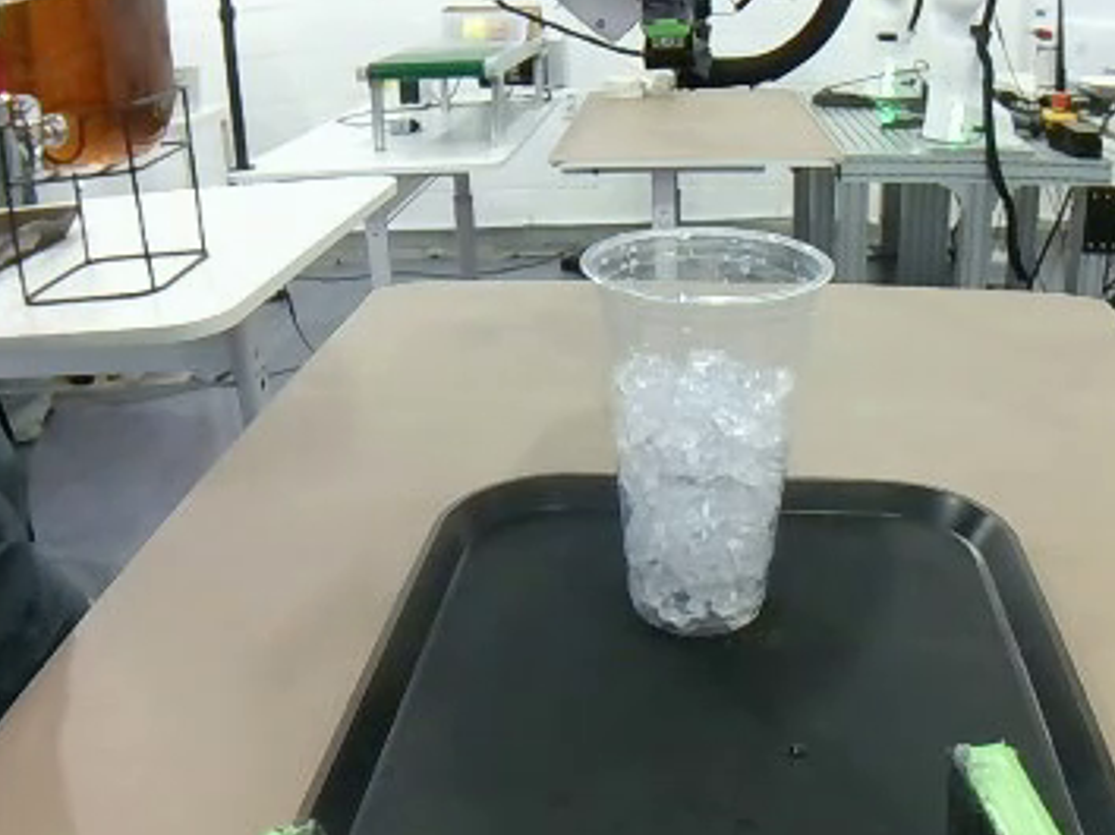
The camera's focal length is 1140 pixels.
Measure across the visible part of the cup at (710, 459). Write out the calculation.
Physical size ≈ 16.1 cm
Endpoints: (710, 228), (710, 634)
Apparent size = 634 − 228 = 406 px
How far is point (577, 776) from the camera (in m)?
0.383
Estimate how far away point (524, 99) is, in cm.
274.7
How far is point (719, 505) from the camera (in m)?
0.421
